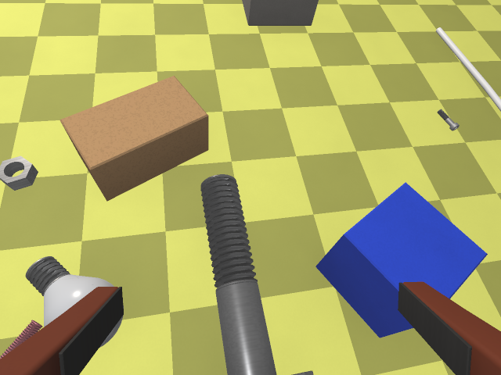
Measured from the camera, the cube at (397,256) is 144 millimeters away.
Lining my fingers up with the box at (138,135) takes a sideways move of 63 millimeters to the left.
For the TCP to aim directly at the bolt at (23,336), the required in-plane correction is 103 millimeters to the left and 28 millimeters down.
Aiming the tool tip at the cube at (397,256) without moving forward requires 59 millimeters to the right and 8 millimeters up.
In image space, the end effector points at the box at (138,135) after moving up.
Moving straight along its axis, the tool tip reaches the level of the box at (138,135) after 64 millimeters.
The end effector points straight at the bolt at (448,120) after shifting 145 millimeters to the right and 73 millimeters up.
